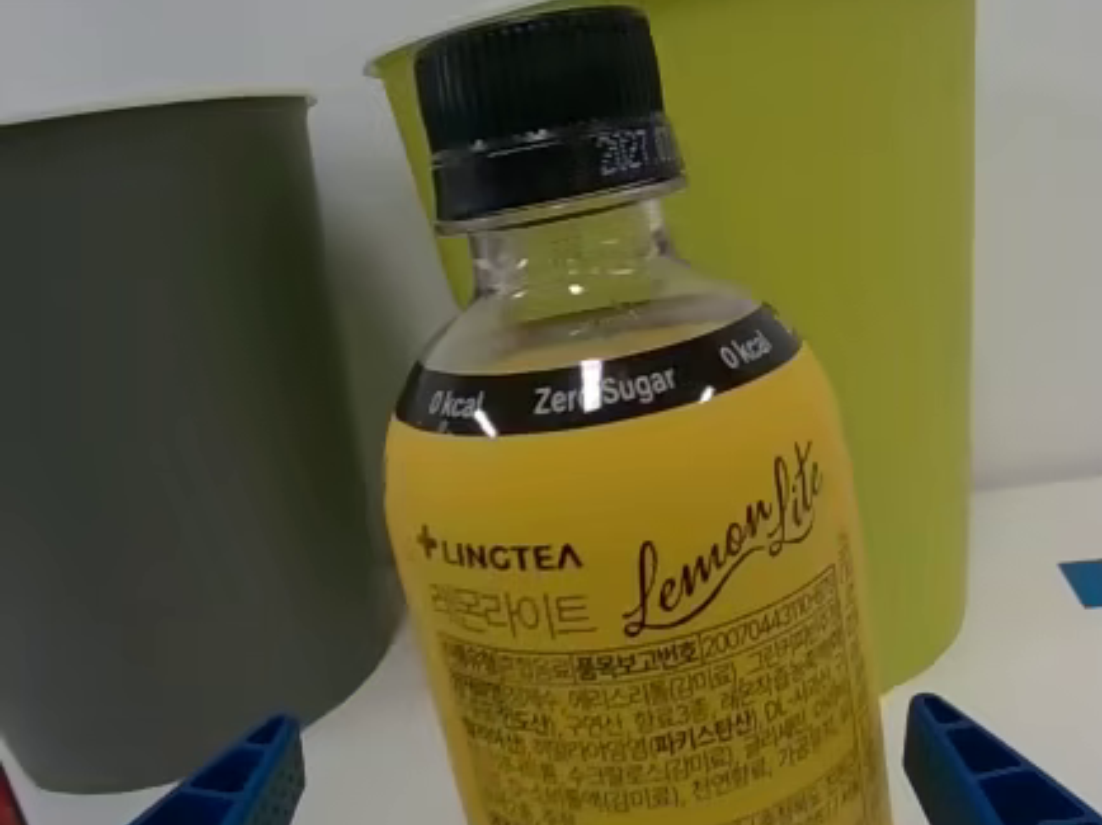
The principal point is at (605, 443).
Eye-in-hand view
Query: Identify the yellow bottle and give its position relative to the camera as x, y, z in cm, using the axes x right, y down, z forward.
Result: (0.2, 1.1, 11.0)
